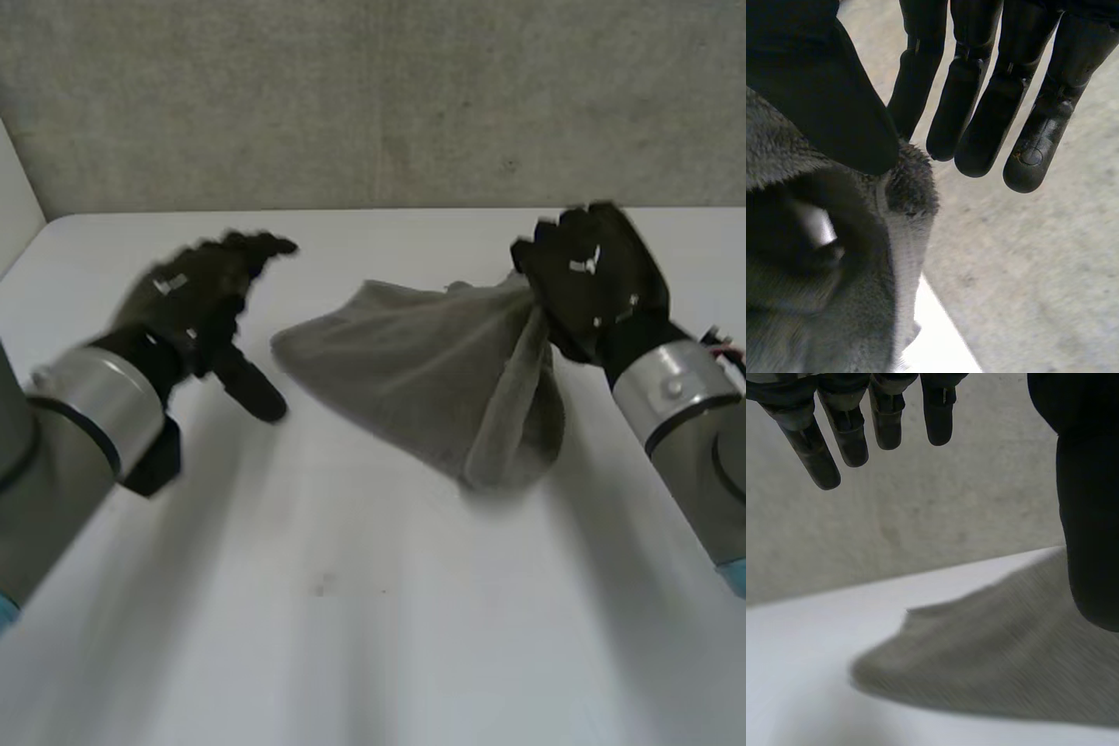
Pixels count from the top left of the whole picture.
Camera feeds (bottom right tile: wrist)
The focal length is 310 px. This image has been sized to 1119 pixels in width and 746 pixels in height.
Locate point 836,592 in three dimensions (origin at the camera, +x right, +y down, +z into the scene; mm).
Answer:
(-208, 72, 677)

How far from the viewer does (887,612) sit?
587 millimetres

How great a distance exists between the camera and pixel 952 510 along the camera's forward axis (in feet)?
2.462

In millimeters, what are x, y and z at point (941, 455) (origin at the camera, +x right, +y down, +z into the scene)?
(21, -241, 711)

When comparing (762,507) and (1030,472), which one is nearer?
(762,507)

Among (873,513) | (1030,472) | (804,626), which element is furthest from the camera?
(1030,472)

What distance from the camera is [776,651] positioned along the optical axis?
488mm

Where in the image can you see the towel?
(1027, 661)

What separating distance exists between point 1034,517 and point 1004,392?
0.331 metres

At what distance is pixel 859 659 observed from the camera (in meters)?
0.455

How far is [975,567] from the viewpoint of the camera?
76.7cm

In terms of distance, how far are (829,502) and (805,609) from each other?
0.222m

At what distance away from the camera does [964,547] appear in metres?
0.785

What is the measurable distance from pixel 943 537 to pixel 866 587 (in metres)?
0.220

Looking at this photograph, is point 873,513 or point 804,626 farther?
point 873,513

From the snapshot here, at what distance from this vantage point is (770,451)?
58.7 cm

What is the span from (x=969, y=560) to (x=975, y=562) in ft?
0.054

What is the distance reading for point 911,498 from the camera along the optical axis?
2.320ft
